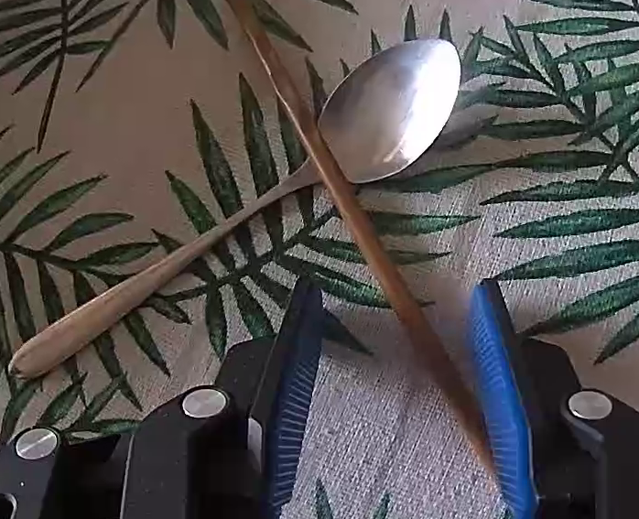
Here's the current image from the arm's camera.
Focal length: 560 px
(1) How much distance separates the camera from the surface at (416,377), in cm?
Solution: Somewhere near 12.9 cm.
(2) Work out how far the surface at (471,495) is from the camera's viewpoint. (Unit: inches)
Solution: Close to 4.7 in.
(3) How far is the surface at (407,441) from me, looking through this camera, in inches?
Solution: I'd estimate 4.9 in.
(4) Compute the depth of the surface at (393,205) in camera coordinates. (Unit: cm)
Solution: Maybe 13.9 cm.
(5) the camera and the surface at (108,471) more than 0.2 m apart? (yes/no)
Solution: no
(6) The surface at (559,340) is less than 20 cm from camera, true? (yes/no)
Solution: yes
